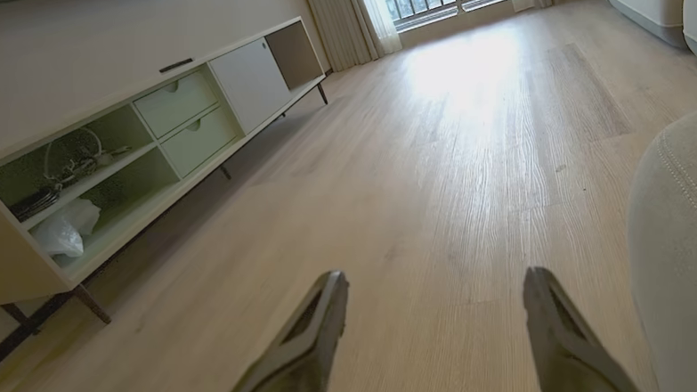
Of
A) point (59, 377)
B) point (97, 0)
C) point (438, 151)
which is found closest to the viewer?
point (59, 377)

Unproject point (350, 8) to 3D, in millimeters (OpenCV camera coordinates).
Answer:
(27, -1407, 3421)

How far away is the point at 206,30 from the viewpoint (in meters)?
2.424

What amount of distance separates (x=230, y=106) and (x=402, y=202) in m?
0.981

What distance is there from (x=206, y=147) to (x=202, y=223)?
28.4cm

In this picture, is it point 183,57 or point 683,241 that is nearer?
point 683,241

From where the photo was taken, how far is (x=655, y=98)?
117.3cm

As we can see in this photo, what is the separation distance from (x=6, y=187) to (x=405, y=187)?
1102mm

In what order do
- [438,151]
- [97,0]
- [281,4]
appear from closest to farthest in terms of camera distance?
[438,151] < [97,0] < [281,4]

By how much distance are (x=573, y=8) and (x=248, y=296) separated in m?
2.596

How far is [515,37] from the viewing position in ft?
8.074

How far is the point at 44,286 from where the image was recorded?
4.174 feet

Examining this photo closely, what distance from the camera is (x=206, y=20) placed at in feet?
8.005

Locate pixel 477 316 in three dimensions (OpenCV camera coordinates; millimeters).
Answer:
(229, 216, 755)

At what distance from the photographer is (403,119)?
193.0 cm

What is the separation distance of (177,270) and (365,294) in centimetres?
77.2

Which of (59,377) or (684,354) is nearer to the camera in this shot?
(684,354)

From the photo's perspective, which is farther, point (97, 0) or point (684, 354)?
point (97, 0)

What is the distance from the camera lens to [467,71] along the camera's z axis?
220.7 cm

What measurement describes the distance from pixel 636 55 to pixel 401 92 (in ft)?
3.749

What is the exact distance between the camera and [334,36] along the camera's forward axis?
3.562m

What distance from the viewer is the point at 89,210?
4.839 feet

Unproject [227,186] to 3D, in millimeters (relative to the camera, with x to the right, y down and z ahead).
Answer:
(-511, -37, 2055)
